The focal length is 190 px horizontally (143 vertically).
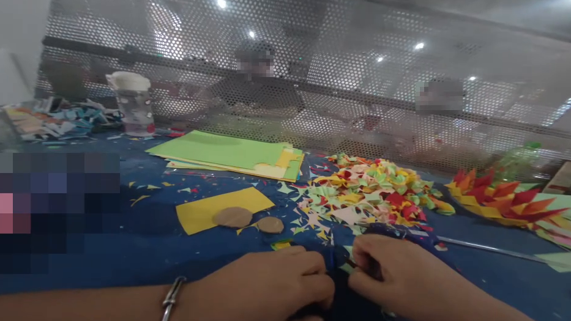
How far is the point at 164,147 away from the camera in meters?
0.49

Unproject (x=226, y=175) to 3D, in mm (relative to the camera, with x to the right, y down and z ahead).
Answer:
(-128, 42, 426)

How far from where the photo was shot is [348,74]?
131.7cm

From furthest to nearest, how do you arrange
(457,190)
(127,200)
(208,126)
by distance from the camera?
(208,126) → (457,190) → (127,200)

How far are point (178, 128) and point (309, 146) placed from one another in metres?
0.45

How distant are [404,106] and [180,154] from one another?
1544 millimetres

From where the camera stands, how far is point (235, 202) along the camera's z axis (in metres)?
0.34

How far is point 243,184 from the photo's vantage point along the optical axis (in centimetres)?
40.1

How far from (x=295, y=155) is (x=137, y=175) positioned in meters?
0.37

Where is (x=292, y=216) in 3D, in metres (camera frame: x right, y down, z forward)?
(0.013, 0.125, 0.330)

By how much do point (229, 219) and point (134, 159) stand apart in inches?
11.45

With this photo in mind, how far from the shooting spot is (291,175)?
458 millimetres

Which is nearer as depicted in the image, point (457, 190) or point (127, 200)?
point (127, 200)

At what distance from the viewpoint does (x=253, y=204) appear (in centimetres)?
33.9

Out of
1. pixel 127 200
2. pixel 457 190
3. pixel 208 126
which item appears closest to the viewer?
pixel 127 200

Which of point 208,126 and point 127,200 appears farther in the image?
point 208,126

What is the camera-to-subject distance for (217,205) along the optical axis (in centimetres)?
32.6

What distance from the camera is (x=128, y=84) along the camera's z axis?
474 millimetres

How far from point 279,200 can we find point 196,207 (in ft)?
0.46

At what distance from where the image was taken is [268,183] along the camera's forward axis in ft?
1.37

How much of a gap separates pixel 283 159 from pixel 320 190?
0.595 ft

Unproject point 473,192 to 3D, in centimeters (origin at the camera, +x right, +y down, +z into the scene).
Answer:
(53.6, 11.9, 52.5)
